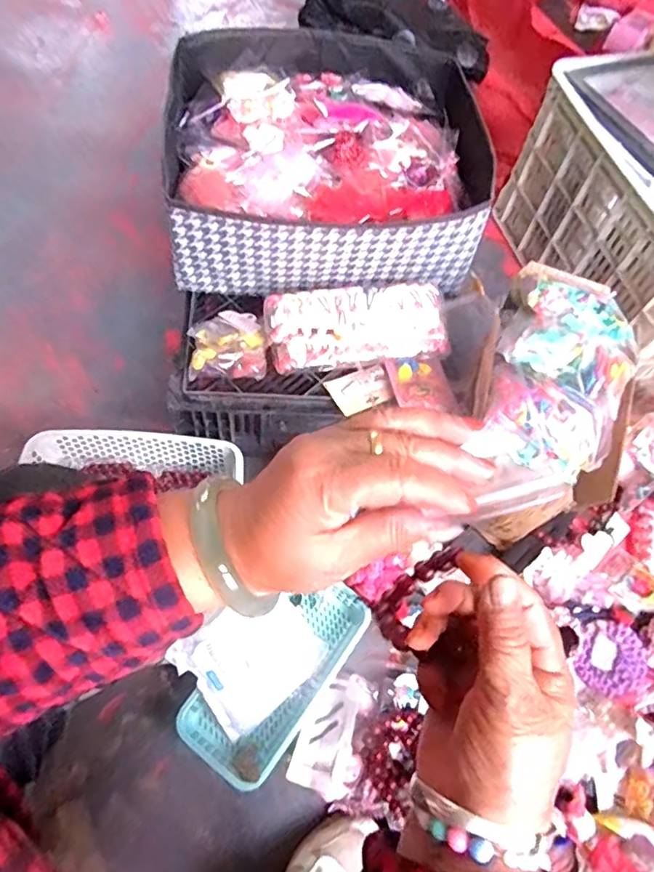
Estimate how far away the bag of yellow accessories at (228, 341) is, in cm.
71.4
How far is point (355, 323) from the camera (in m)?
0.690
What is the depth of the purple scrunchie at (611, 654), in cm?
78.1
